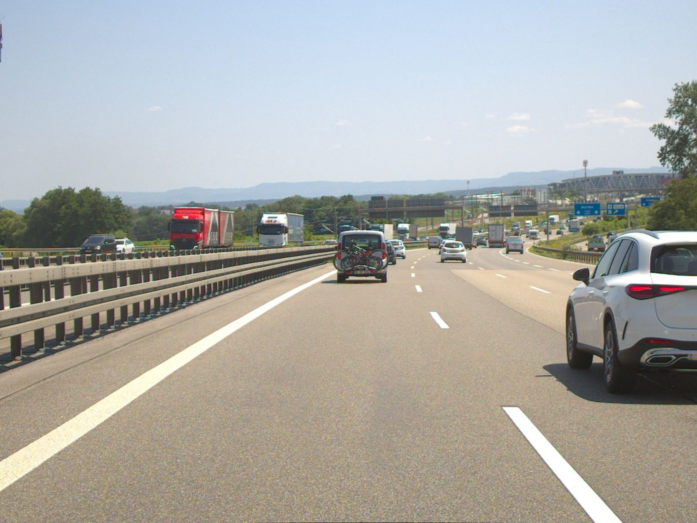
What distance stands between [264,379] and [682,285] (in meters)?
5.17

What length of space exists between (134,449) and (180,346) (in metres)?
10.0

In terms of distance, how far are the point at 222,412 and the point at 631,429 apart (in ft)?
11.8

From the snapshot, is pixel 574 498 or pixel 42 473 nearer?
pixel 574 498

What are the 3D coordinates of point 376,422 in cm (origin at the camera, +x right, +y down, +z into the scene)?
(24, 135, 1256)

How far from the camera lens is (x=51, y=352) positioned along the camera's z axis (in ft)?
64.6

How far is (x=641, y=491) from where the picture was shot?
30.3 feet

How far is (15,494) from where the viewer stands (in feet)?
29.7

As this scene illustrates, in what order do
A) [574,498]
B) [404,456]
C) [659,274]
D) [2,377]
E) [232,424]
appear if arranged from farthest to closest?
[2,377] > [659,274] > [232,424] > [404,456] > [574,498]

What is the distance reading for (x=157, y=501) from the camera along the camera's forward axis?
29.3 ft

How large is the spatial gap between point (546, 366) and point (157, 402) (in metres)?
5.85

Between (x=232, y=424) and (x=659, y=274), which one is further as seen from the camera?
(x=659, y=274)

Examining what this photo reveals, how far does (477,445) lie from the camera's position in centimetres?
1131

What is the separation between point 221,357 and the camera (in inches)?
760

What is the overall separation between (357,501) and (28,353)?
1047 cm

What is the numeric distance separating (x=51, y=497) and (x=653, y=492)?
144 inches

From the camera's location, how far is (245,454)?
10.7 meters

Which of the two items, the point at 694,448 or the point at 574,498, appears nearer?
the point at 574,498

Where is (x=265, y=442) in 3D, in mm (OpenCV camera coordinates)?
(-629, 1368, 11407)

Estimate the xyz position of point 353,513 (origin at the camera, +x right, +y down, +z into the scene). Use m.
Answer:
(0.03, 1.41, 8.41)

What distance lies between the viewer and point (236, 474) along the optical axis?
9708 millimetres

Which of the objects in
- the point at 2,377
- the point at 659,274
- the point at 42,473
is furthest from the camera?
the point at 2,377

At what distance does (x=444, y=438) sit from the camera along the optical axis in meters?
11.7
